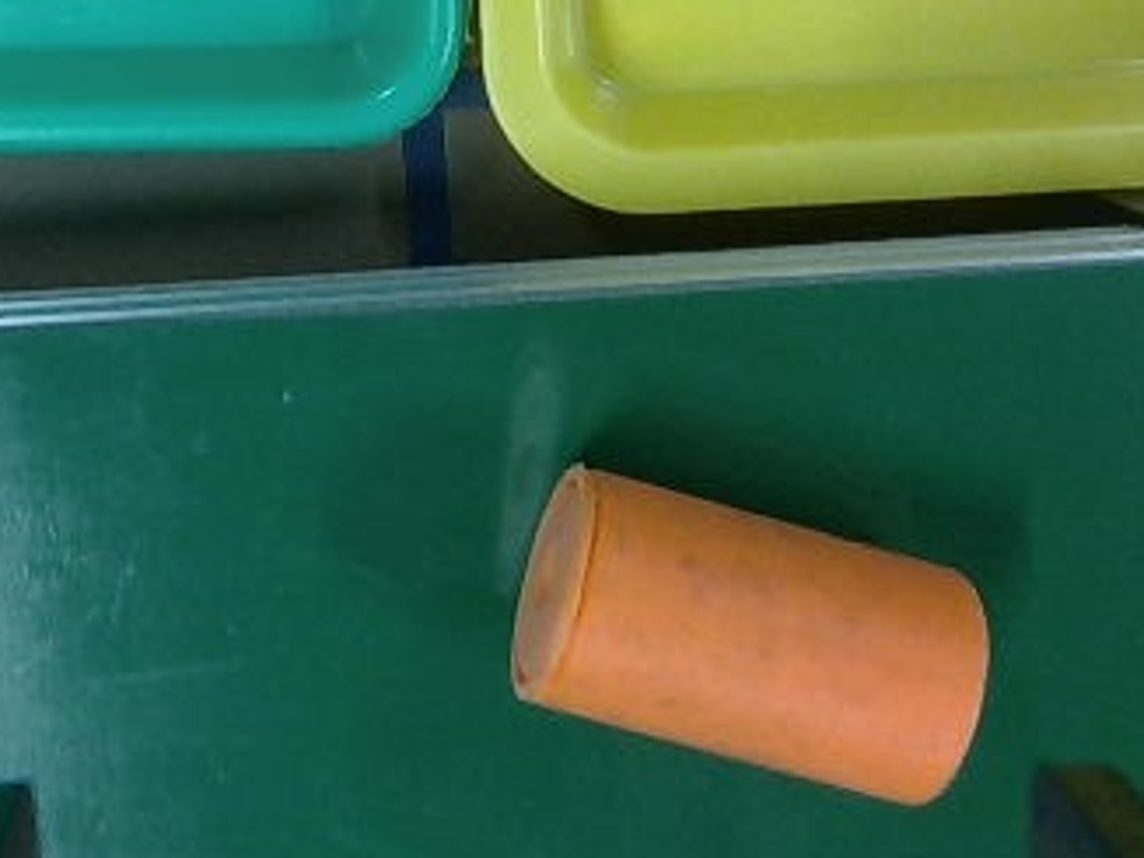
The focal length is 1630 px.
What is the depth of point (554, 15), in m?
0.36
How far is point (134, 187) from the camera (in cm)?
38.9
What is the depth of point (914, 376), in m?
0.33
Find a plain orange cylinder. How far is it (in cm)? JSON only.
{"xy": [764, 642], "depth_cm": 30.9}
